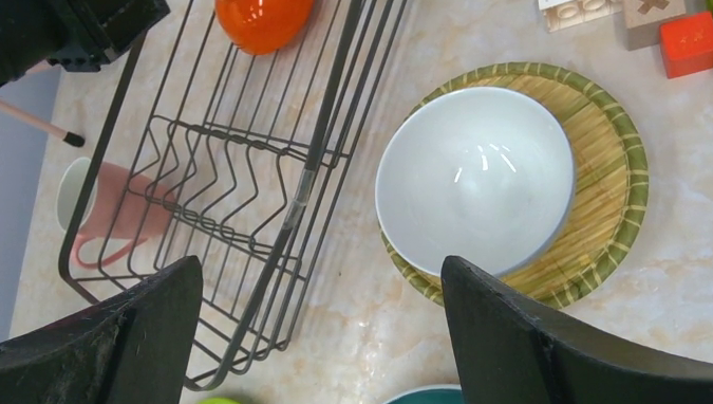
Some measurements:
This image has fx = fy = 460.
[request] What is the distance between the camera and the point at (307, 36)?
[reply] I'd say 19 inches.
[request] Depth to the point at (203, 166), please.
[reply] Approximately 20 inches.
[request] Is the point at (451, 53) or is the point at (449, 396) the farther one from the camera?
[reply] The point at (451, 53) is further.
[request] Along the viewing direction, how far away is the point at (650, 315)?
[reply] 11 inches.
[request] The point at (14, 218) is less than 10 inches from camera, true? Reply YES or NO.
[reply] NO
[request] What depth does the camera see the point at (633, 157) at?
[reply] It's roughly 11 inches from the lens.
[request] What's the distance between the point at (451, 53) and the point at (203, 166)?
[reply] That's roughly 12 inches.
